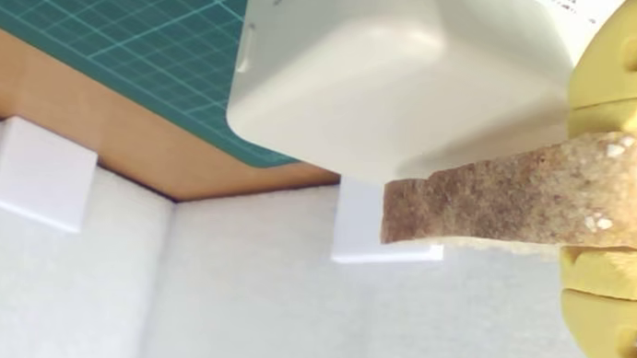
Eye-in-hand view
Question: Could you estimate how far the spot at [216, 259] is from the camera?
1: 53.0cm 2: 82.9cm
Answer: 1: 53.0cm

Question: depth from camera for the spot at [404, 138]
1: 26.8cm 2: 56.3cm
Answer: 1: 26.8cm

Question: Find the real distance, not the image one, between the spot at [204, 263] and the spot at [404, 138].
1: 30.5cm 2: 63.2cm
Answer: 1: 30.5cm

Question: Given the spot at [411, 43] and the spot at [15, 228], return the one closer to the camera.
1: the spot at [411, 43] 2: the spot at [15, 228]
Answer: 1: the spot at [411, 43]

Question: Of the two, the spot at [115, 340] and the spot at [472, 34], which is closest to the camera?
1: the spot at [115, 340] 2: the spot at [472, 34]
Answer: 2: the spot at [472, 34]

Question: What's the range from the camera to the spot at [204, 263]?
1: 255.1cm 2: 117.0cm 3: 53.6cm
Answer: 3: 53.6cm

